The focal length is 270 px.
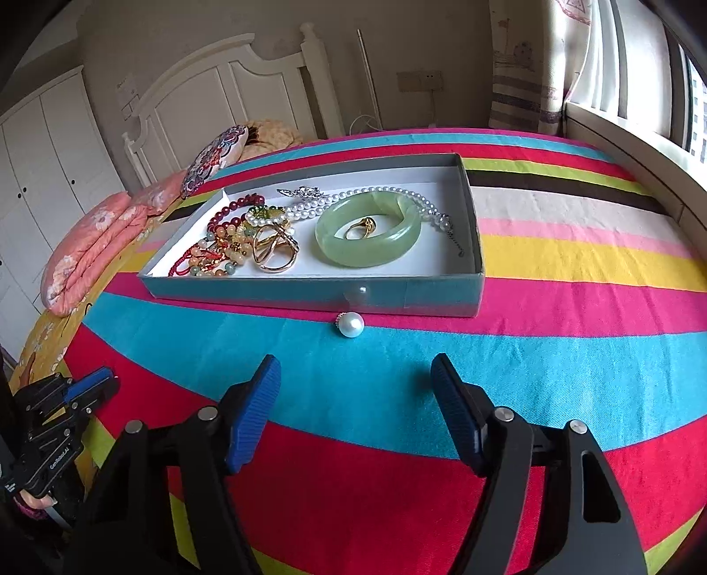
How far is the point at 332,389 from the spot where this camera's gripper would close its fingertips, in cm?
1.7

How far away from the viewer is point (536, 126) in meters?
0.52

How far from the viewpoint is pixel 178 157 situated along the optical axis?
1.25m

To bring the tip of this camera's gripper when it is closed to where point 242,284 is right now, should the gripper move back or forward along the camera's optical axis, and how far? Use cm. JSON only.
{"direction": "forward", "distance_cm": 3.4}

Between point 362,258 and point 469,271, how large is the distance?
0.227 ft

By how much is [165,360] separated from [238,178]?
393mm

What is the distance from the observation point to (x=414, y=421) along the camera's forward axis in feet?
0.36

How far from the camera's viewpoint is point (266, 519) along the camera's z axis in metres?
0.09

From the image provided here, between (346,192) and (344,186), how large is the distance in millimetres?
19

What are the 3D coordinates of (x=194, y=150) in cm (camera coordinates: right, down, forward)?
(-92.1, -81.3, 120.3)

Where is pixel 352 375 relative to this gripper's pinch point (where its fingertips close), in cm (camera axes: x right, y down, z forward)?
(-0.3, 0.5, 0.5)

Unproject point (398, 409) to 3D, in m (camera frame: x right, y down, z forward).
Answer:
(0.020, 0.054, 0.116)

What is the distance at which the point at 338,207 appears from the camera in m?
0.21

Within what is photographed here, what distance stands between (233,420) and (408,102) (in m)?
1.17

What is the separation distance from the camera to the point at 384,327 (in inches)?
5.93

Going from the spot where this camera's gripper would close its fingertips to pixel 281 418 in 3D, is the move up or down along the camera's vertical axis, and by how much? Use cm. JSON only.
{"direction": "down", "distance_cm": 2.7}

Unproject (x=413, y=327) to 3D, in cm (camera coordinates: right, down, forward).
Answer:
(3.2, 1.9, 14.7)

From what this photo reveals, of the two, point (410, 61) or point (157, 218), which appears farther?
point (157, 218)

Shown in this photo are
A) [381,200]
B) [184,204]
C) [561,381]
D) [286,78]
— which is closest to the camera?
[561,381]

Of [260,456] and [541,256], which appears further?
[541,256]

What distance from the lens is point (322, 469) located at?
4.05 inches

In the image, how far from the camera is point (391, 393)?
123 millimetres

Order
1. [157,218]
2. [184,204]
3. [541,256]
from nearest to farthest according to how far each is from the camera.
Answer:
[541,256] → [184,204] → [157,218]

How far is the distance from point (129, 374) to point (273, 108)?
122.5cm

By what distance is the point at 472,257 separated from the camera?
6.42 inches

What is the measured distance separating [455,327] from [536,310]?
2.06 inches

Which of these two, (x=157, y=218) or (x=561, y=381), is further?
(x=157, y=218)
